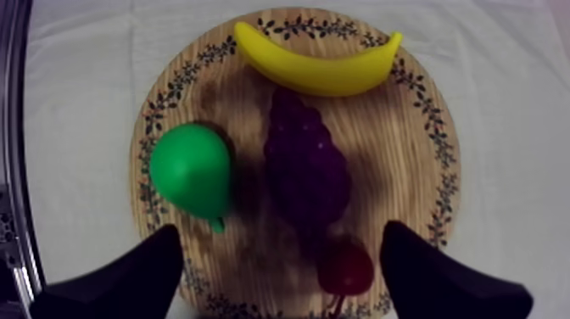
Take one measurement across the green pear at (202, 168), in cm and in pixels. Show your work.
Real size ≈ 6.4 cm
Endpoints: (176, 207), (223, 137)
Size in pixels = √((223 - 176)² + (207 - 137)²) = 84 px
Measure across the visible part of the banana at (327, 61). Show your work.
Real size ≈ 12.8 cm
Endpoints: (241, 56), (392, 66)
Size in pixels = √((392 - 241)² + (66 - 56)²) = 151 px
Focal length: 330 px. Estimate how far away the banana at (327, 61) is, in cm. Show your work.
Distance = focal length · real size / size in pixels = 330 · 12.8 / 151 = 28.0 cm
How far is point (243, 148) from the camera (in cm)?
28.2
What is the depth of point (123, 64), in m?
0.276
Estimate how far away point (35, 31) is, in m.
0.268
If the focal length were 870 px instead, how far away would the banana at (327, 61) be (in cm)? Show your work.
Distance = focal length · real size / size in pixels = 870 · 12.8 / 151 = 73.7 cm
